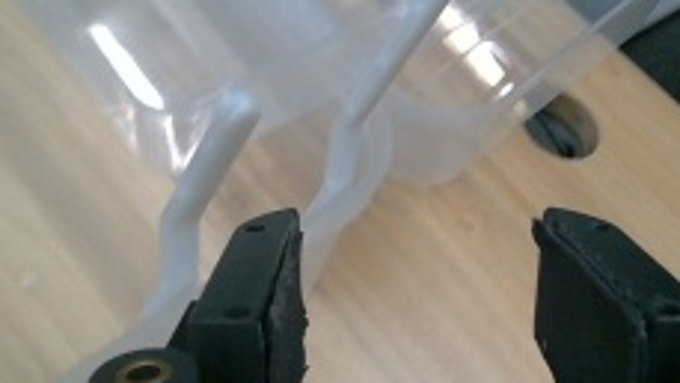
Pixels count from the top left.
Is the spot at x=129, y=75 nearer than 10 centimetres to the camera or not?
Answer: No.
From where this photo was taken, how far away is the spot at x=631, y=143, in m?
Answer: It's about 0.372 metres away.
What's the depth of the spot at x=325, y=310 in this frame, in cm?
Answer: The depth is 28.2 centimetres.
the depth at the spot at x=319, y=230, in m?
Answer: About 0.295 metres.
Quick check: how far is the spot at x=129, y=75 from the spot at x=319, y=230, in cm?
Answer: approx 12.3 centimetres
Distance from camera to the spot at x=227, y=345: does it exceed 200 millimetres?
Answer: No.
